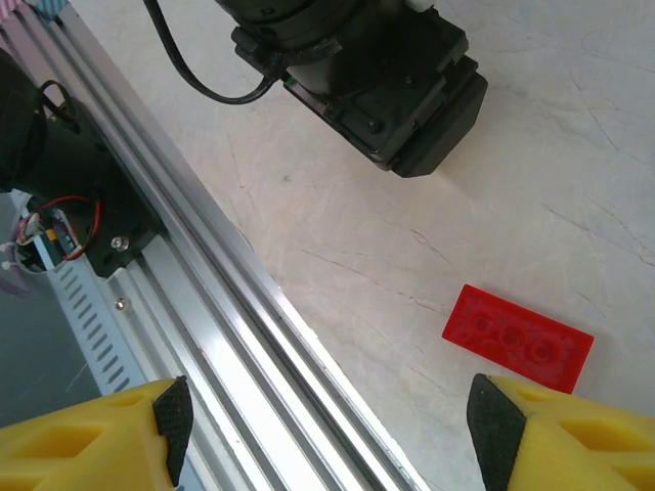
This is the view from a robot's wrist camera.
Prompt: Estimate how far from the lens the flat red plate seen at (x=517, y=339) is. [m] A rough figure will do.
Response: 0.20m

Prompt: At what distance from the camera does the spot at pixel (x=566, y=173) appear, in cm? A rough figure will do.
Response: 23cm

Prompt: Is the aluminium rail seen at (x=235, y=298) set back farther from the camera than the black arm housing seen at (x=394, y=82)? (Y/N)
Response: Y

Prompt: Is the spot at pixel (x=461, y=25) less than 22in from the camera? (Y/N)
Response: Y

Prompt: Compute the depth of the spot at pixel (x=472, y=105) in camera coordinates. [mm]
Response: 197mm

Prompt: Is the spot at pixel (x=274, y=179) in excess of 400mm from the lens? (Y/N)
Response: N

